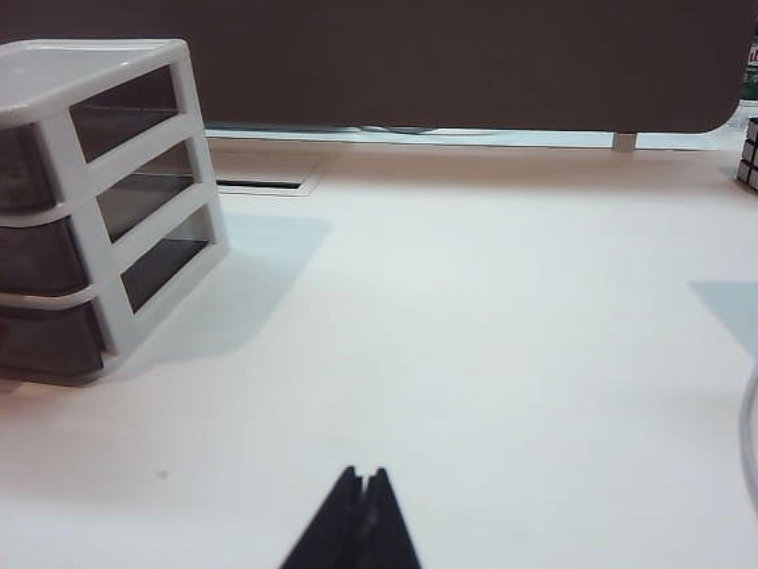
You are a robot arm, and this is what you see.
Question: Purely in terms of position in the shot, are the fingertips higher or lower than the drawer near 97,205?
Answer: Lower

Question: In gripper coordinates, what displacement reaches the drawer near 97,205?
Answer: 17.0 centimeters left, then 6.6 centimeters down, then 22.7 centimeters forward

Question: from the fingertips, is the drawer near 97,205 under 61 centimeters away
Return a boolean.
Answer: True

